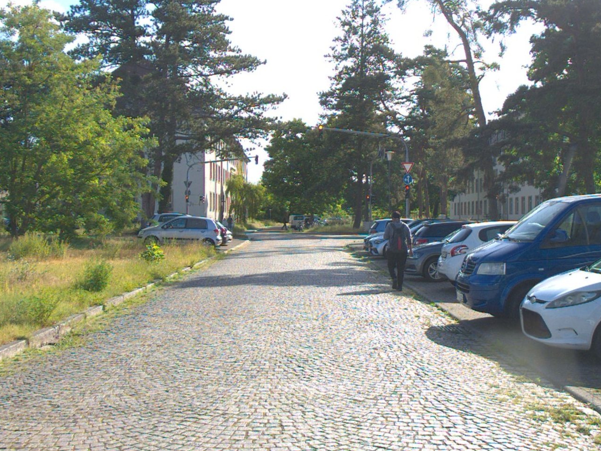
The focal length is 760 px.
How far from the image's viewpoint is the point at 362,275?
20.7 metres

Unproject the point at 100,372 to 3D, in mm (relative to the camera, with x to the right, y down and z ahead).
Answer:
(-2081, 1456, 7964)

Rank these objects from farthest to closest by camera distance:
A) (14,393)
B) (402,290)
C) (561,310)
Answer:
1. (402,290)
2. (561,310)
3. (14,393)

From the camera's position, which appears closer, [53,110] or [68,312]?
[68,312]

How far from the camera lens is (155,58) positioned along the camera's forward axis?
4918 centimetres

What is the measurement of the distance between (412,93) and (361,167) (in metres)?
8.51

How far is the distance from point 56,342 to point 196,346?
245 cm

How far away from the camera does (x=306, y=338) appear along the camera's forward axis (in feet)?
32.3

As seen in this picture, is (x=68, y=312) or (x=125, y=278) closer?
(x=68, y=312)

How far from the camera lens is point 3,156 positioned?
31.6 meters

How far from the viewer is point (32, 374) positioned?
815 centimetres

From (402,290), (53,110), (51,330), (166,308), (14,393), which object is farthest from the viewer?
(53,110)

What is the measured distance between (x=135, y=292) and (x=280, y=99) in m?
39.9

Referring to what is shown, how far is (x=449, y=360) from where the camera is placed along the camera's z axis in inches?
340

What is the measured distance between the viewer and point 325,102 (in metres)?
76.6

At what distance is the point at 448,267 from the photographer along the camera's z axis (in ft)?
54.5

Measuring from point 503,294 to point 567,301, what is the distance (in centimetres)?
220

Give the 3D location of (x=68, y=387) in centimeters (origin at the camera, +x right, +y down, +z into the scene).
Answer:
(-221, 147, 730)

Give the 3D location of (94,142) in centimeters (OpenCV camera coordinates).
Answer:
(-850, -325, 3137)

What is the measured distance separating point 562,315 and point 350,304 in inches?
210

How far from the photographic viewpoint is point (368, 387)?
7136 millimetres

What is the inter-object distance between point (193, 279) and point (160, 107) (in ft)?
106

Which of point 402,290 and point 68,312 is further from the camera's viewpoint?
point 402,290
